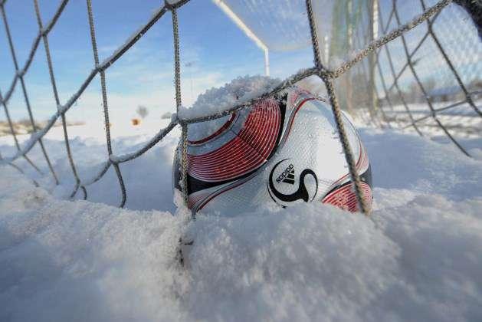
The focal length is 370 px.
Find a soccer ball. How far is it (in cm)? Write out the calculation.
Position in the image: (273, 158)
Endpoints: (173, 165), (365, 150)
Apparent size = sqrt((365 - 173)^2 + (165 - 150)^2) = 193 px
True size: about 21.3 cm
Distance from the camera = focal length * true size / apparent size = 370 * 21.3 / 193 = 40.8 cm
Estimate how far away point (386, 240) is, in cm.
26.8
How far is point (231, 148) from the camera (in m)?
0.414
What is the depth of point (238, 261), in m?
0.284
